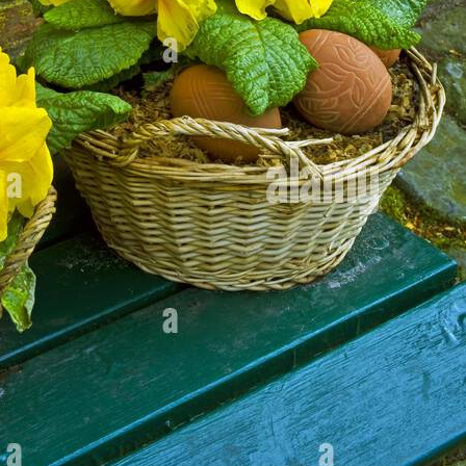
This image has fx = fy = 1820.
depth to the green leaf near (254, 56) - 101cm
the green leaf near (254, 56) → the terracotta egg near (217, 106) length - 4cm
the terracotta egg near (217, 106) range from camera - 103cm
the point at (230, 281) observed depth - 108cm
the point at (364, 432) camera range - 102cm
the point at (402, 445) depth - 102cm
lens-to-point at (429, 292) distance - 111cm
